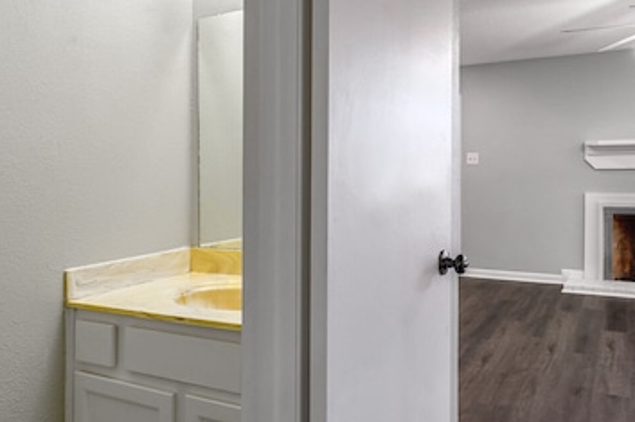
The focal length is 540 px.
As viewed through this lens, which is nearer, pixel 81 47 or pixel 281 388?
pixel 281 388

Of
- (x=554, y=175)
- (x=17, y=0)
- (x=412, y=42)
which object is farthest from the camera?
(x=554, y=175)

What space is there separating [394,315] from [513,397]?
77.5 inches

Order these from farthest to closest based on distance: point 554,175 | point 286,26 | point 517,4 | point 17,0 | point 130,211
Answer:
point 554,175, point 517,4, point 130,211, point 17,0, point 286,26

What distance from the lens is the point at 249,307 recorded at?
106 centimetres

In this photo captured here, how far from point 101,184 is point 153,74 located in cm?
48

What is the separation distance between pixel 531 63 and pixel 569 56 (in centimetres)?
39

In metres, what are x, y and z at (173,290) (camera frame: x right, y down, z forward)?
(-0.51, 0.28, 2.04)

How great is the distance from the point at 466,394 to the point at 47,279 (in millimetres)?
2118

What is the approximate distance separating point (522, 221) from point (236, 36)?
4.45 meters

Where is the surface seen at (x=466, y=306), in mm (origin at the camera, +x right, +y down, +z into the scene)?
(1344, 843, 4773)

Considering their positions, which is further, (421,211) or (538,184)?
(538,184)

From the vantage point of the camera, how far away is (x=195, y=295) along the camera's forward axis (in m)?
2.02

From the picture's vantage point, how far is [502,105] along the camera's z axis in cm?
578

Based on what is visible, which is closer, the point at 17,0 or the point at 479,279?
the point at 17,0

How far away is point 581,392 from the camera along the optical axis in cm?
285

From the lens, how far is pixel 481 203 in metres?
5.98

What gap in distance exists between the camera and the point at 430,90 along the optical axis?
141 centimetres

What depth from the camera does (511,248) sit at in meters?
5.82

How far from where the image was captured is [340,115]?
0.99 meters

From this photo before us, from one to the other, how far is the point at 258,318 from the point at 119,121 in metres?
1.29

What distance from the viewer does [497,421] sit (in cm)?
258

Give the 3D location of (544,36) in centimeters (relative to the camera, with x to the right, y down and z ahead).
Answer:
(208, -160, 470)
